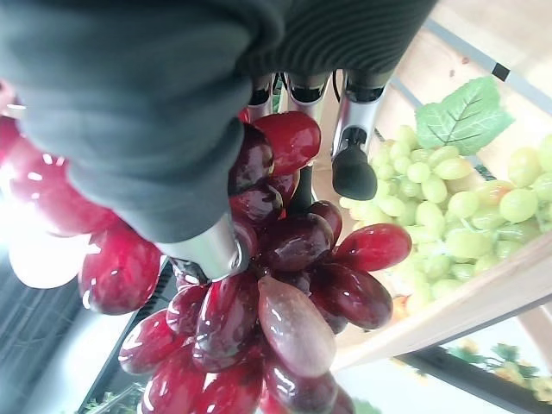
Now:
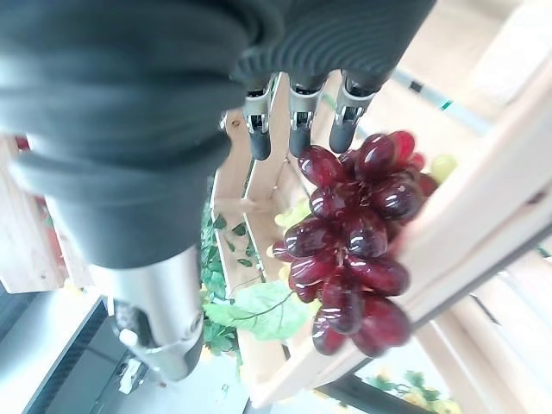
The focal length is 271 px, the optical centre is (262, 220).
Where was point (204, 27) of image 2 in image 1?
on the gripper
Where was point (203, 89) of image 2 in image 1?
on the gripper
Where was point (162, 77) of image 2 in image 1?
on the gripper
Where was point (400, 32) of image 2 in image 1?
on the gripper
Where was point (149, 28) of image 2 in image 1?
on the gripper
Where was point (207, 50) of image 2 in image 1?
on the gripper
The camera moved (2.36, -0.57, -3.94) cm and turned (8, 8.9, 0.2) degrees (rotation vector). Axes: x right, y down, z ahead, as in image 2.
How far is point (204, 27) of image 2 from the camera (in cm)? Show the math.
Match in image 1: it moves with the camera, so can't triangulate
Estimated depth ≈ 4.4 cm
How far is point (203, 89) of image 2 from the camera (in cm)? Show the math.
Match in image 1: it moves with the camera, so can't triangulate
Estimated depth ≈ 5.0 cm
